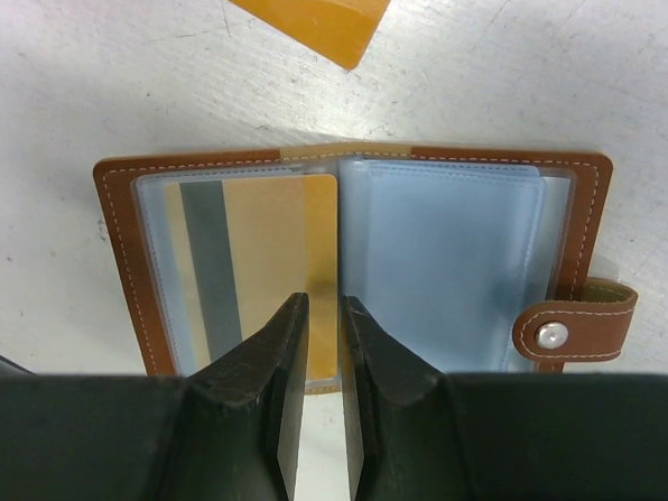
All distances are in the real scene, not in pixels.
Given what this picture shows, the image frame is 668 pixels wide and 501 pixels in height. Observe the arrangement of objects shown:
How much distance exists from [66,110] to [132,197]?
0.06 meters

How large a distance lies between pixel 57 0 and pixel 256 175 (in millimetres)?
96

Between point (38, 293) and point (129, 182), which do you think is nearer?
point (129, 182)

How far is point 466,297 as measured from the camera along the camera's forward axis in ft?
0.48

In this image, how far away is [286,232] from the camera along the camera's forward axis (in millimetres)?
147

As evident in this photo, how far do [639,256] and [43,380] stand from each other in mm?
158

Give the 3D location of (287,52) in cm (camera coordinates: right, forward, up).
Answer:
(-1.5, 13.9, 6.3)

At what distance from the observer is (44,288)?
0.22 metres

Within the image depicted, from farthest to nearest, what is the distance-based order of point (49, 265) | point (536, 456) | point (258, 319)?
point (49, 265), point (258, 319), point (536, 456)

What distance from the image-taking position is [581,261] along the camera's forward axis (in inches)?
5.38

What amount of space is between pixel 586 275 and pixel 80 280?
0.21 m

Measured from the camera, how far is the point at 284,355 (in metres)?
0.09

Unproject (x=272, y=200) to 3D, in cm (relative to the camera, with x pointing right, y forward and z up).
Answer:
(-2.0, 14.1, 1.6)

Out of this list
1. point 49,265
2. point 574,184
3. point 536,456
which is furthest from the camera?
point 49,265

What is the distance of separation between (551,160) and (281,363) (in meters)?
0.10

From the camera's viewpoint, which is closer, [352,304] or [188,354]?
[352,304]

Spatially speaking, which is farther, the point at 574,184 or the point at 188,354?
the point at 188,354

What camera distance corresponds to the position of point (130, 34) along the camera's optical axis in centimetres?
14.9

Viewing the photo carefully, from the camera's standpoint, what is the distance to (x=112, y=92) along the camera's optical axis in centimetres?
16.0

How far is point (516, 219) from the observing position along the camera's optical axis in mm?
133

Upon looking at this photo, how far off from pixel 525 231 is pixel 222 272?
0.326ft

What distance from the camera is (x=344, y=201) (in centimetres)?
14.4

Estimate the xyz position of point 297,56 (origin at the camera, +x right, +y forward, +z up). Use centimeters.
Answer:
(-1.2, 13.9, 6.1)
